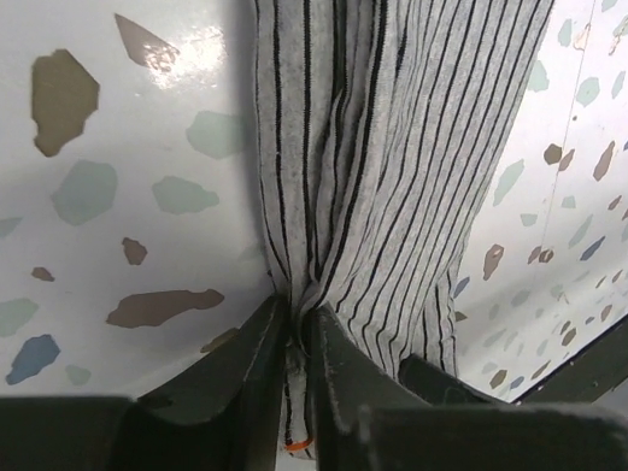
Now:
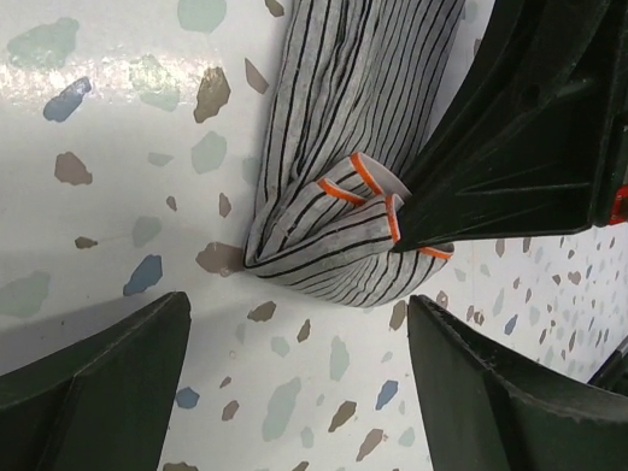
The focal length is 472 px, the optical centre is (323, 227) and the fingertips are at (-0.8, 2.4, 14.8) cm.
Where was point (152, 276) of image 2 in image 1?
[44, 356]
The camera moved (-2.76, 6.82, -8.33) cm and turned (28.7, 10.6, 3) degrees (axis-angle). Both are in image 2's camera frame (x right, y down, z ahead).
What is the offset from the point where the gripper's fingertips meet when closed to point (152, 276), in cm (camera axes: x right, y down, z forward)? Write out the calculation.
Same point in image 1: (44, 356)
Lens distortion: small
Without the rotation = (44, 356) rotated by (-28.7, -10.6, -3) degrees = (-224, 778)
Disparity in y = 778 − 276 = 502 px
Pixels from centre = 778 − 227 = 551 px
Depth = (focal length × move down − pixels from centre × move ahead) ÷ disparity = (472 × 6.82 − 551 × (-8.33)) ÷ 502 = (3219.04 − (-4589.83)) ÷ 502 = 7808.87 ÷ 502 = 15.6 cm
Right of the camera = (x − centre x) × depth ÷ focal length = (152 − 323) × 15.6 ÷ 472 = -5.7 cm
Down from the camera = (y − centre y) × depth ÷ focal length = (276 − 227) × 15.6 ÷ 472 = 1.6 cm
From the fingertips = (right, down, depth) − fingertips = (-5.7, 1.6, 15.6) − (-0.8, 2.4, 14.8) = (-4.9, -0.8, 0.8) cm
Between the fingers? maybe
